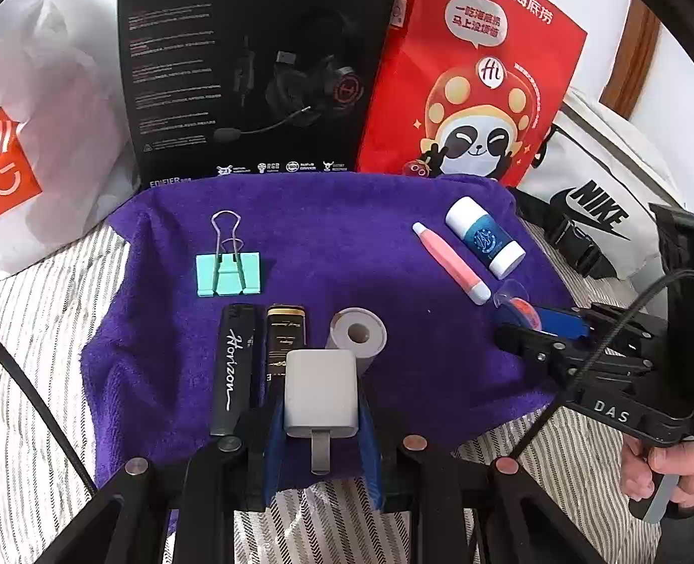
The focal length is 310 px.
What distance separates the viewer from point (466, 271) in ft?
0.77

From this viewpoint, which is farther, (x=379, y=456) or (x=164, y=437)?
(x=164, y=437)

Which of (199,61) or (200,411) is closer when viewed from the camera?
(200,411)

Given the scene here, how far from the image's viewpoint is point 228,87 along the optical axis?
7.55 inches

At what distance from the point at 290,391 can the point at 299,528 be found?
0.288 feet

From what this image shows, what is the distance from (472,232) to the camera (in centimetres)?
25.2

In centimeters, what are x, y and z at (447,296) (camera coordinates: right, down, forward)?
(7.7, 1.0, 22.8)

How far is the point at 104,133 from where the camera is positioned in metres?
0.17

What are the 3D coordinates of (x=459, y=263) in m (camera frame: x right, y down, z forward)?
(0.092, -0.016, 0.238)

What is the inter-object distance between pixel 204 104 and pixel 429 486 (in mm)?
267

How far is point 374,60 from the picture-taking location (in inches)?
8.22

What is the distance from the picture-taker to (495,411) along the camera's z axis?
0.14 metres

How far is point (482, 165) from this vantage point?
1.008ft

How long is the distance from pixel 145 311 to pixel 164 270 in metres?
0.04

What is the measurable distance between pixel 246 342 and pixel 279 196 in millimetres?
123

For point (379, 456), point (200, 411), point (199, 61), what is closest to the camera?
point (379, 456)

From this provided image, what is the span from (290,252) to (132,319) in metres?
0.12

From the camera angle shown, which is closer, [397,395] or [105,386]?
[105,386]

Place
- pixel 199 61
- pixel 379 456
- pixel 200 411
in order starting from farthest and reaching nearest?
pixel 199 61 → pixel 200 411 → pixel 379 456

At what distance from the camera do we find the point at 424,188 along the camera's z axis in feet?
0.88

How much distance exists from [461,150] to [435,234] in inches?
3.93

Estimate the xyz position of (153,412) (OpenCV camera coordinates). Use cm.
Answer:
(-9.4, 6.3, 11.8)

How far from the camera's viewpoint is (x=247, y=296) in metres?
0.19
